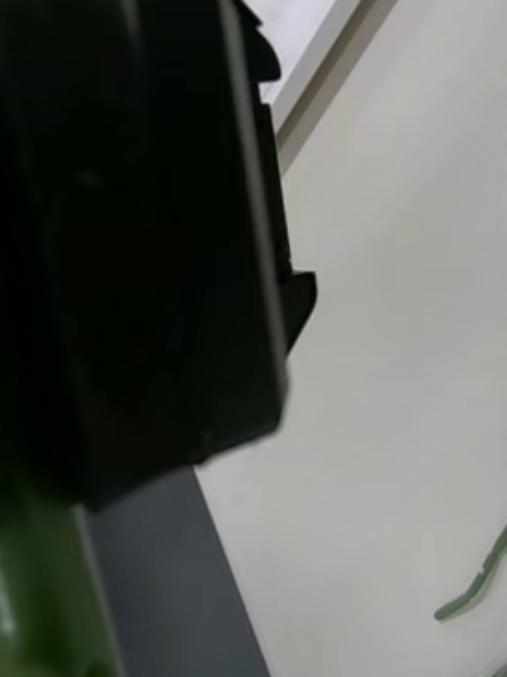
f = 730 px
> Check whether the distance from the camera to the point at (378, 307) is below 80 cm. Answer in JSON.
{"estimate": true}
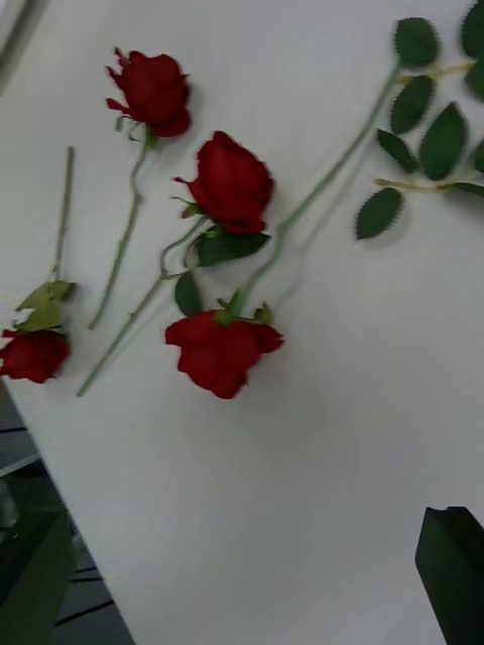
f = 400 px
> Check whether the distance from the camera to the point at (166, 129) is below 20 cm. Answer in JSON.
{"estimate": false}
